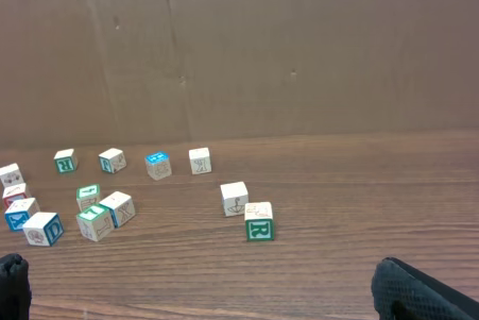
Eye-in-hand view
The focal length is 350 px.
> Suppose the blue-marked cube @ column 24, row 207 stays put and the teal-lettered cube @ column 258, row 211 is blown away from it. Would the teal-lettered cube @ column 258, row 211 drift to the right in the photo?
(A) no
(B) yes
(B) yes
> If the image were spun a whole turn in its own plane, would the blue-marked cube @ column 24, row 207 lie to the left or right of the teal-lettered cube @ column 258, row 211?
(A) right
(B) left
(B) left
